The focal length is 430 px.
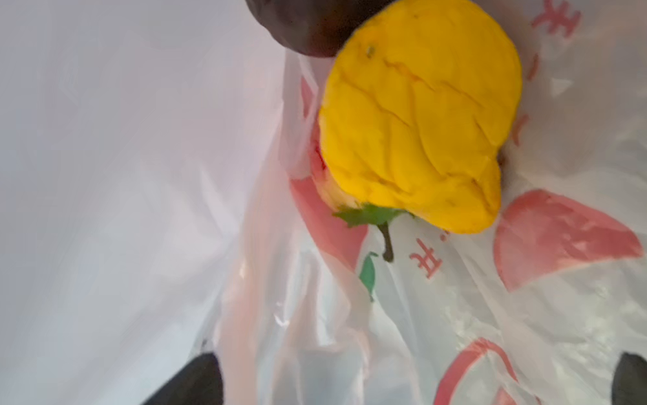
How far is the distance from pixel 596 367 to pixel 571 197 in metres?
0.061

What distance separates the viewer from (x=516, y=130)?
13.9 cm

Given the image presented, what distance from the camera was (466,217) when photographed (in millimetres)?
139

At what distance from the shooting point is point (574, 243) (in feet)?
0.443

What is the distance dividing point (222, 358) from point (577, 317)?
242mm

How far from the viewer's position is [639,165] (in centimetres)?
10.7

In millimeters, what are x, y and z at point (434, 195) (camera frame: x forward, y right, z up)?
(124, 33, 2)

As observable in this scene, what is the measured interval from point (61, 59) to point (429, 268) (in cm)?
37.2

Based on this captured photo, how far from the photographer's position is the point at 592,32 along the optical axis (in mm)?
104

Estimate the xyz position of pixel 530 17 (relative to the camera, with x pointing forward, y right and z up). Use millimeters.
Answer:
(118, 63, 53)

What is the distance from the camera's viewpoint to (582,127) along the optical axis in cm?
11.8

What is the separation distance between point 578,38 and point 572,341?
102 millimetres

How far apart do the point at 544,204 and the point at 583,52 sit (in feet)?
0.170

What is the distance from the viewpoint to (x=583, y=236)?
13.1cm

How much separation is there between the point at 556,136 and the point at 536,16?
3.6 cm

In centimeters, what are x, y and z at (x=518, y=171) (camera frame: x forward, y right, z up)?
(14.5, 6.9, 1.0)

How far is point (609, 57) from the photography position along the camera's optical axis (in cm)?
10.3

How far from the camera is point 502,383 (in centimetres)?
19.5
